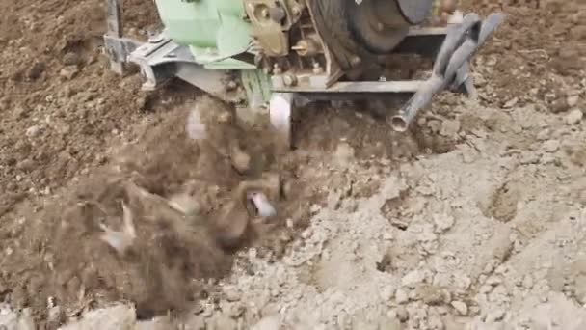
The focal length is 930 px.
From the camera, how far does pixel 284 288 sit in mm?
2760

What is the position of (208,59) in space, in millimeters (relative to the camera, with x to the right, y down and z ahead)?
(-292, -366, 3234)

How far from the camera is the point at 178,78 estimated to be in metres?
3.53

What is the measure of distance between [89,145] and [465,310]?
5.00 ft

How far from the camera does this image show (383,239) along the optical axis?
9.23 feet

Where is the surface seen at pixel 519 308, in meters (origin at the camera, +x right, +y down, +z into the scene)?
(0.62, 0.39, 2.57)

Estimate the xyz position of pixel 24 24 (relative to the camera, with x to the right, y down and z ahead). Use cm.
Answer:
(-117, -61, 406)

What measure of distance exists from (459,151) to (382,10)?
20.6 inches

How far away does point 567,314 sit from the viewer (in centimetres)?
252

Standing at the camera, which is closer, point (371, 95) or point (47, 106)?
point (371, 95)

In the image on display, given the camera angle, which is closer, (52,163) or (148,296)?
(148,296)

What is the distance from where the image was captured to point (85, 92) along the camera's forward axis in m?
3.64

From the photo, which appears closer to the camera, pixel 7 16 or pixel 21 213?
pixel 21 213

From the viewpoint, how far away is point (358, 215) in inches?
114

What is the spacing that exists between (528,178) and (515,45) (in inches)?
29.8

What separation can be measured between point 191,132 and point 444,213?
933mm

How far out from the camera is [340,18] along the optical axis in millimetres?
2838

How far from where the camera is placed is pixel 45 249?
2977mm

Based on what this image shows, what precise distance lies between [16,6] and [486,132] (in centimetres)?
225

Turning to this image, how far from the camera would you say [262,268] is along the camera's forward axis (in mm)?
2816

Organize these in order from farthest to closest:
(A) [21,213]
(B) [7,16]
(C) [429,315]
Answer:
(B) [7,16], (A) [21,213], (C) [429,315]

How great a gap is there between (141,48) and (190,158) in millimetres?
605

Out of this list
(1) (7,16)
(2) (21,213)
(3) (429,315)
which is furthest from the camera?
(1) (7,16)
